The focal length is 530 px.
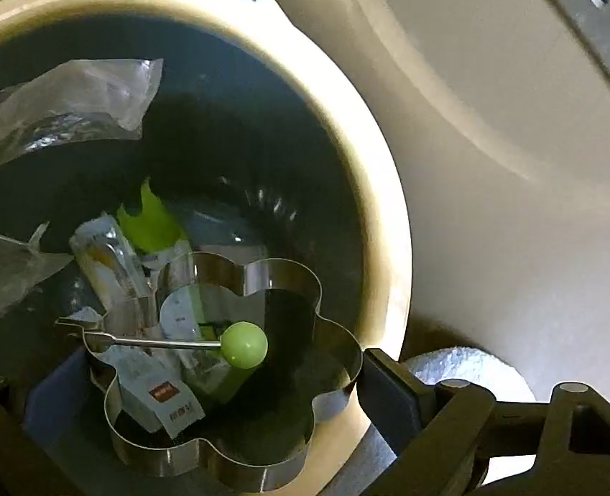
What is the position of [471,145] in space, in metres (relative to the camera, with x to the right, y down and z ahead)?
(0.071, -0.042, 0.218)

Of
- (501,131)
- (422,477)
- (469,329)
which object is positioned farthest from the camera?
(469,329)

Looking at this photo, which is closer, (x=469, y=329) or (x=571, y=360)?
(x=571, y=360)

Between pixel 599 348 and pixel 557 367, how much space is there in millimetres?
42

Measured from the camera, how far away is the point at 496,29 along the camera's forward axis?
0.163 metres

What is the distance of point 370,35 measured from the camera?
0.780ft

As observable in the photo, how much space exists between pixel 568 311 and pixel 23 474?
0.709 ft

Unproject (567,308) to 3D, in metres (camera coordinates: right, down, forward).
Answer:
(0.115, 0.027, 0.213)

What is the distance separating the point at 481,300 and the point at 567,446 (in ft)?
0.717

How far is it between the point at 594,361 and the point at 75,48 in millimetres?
298

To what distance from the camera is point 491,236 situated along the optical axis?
9.57 inches

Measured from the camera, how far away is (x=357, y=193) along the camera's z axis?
23.8cm

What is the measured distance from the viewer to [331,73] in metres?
0.239

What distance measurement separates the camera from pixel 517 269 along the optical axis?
0.235 metres

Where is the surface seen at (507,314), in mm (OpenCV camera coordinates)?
(106, 35, 265)

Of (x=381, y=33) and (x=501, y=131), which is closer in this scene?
(x=501, y=131)

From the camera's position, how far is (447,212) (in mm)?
270

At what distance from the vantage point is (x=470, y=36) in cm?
17.7

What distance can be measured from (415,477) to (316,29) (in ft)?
0.844

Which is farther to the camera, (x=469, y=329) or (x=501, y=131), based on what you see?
(x=469, y=329)

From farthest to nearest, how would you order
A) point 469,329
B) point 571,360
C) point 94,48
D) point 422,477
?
point 469,329
point 94,48
point 571,360
point 422,477

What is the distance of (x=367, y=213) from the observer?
23.5cm

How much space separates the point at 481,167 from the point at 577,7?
3.96 inches
